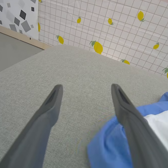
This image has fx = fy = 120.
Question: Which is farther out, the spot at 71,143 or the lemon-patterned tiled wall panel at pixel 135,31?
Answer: The lemon-patterned tiled wall panel at pixel 135,31.

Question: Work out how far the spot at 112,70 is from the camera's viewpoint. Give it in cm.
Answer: 38.3 cm.

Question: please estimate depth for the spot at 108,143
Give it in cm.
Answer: 18.7 cm.

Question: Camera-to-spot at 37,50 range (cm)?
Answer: 113.3 cm.

